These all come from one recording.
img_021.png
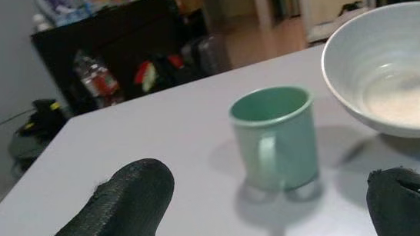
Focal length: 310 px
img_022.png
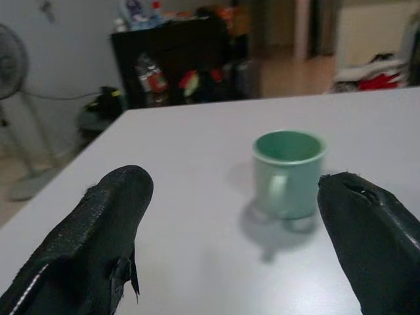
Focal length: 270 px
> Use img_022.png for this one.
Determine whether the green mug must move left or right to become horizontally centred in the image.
left
